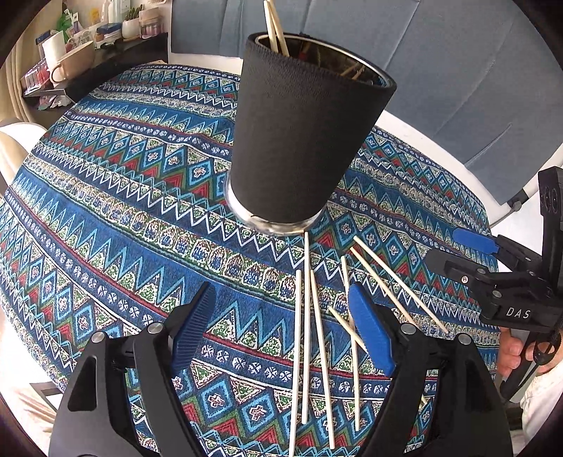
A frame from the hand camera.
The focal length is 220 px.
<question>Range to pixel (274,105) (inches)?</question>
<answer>about 4.4 inches</answer>
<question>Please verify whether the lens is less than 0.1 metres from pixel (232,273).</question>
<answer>no</answer>
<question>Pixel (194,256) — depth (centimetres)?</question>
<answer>about 19.1 centimetres</answer>
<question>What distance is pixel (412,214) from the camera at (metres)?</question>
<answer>about 0.290 metres</answer>
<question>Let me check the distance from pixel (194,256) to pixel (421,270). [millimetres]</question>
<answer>about 277 millimetres</answer>
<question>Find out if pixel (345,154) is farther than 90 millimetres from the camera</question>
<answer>yes</answer>
